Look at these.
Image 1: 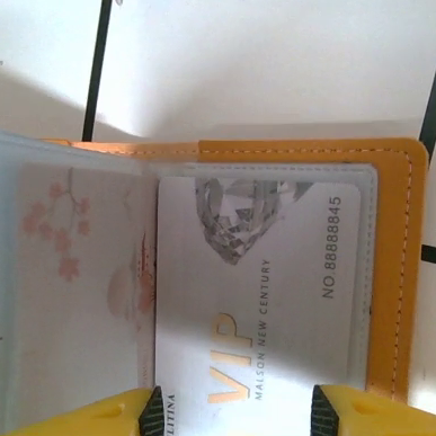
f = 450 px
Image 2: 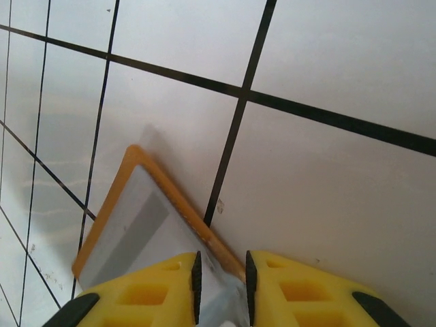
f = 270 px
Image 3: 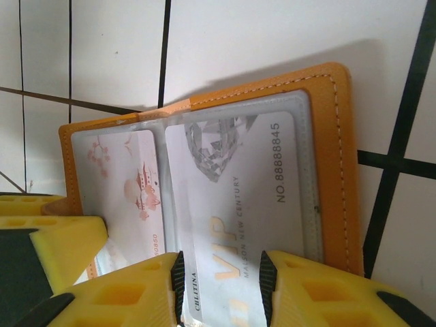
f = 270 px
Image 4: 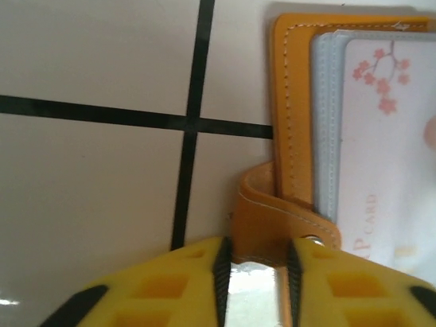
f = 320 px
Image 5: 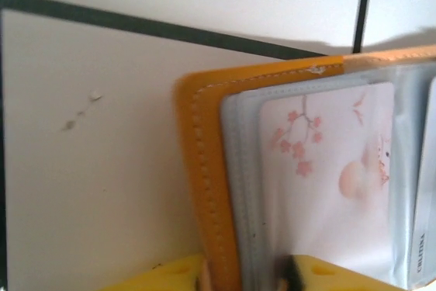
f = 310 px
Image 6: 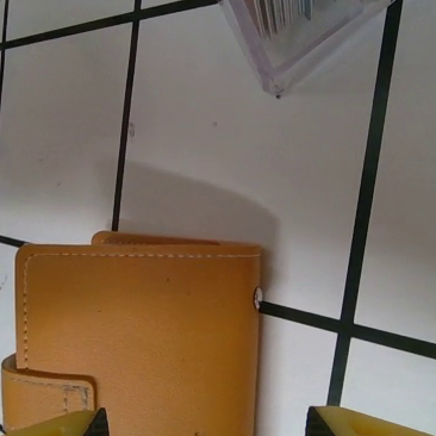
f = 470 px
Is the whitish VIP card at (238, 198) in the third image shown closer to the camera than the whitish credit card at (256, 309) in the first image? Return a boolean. True
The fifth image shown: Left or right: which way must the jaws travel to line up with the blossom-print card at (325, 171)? Right.
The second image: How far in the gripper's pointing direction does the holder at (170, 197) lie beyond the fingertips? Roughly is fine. Approximately 4 cm.
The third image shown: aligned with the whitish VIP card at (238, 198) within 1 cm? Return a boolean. False
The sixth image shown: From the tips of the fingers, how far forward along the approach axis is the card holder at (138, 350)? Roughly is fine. Approximately 5 cm.
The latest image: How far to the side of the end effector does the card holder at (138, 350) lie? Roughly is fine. 2 cm left.
